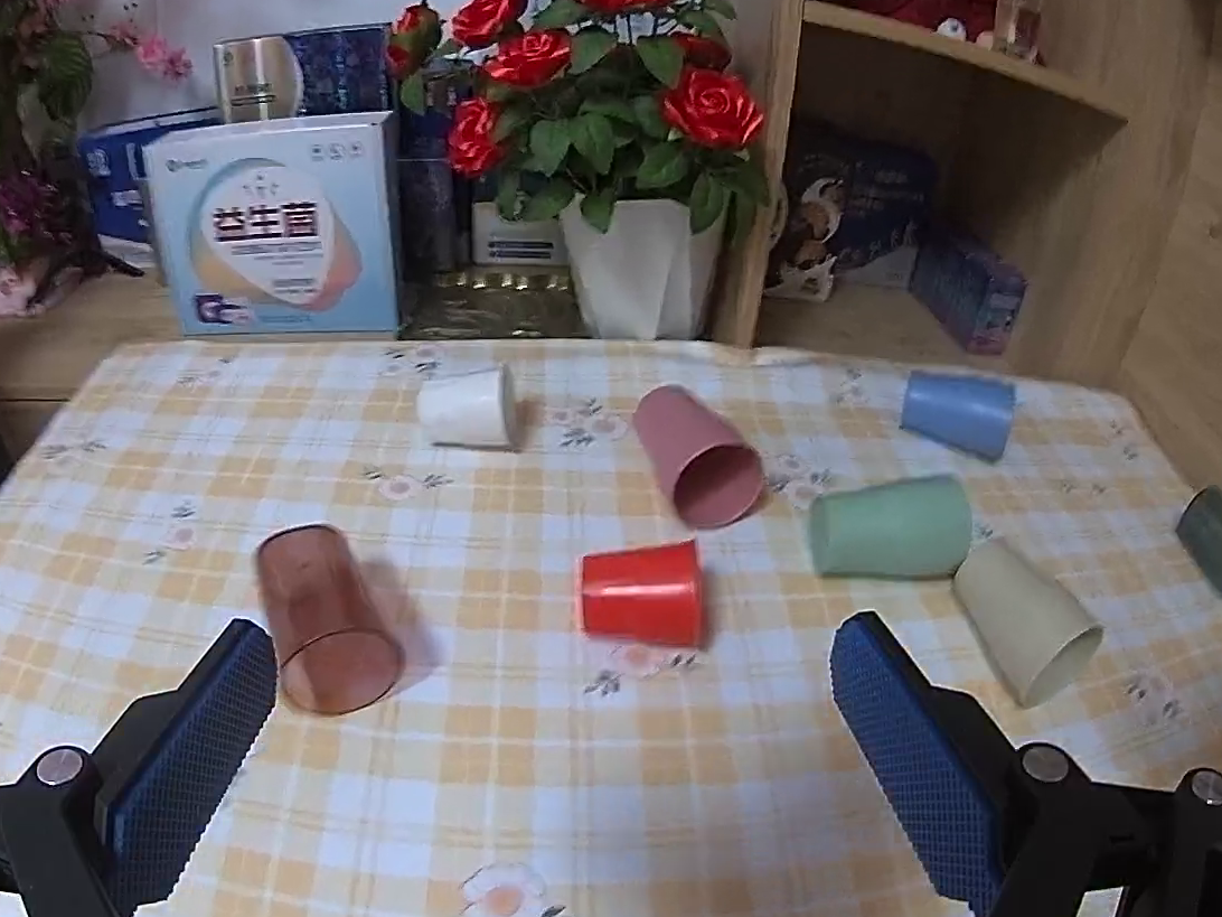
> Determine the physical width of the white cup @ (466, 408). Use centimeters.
roughly 7.6 centimeters
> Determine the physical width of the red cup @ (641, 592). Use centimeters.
roughly 7.3 centimeters
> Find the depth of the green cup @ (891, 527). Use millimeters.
roughly 409 millimeters
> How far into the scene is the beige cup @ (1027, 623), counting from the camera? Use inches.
roughly 13.2 inches
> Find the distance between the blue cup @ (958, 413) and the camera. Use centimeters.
roughly 54.0 centimeters
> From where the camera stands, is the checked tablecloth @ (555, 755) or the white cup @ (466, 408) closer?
the checked tablecloth
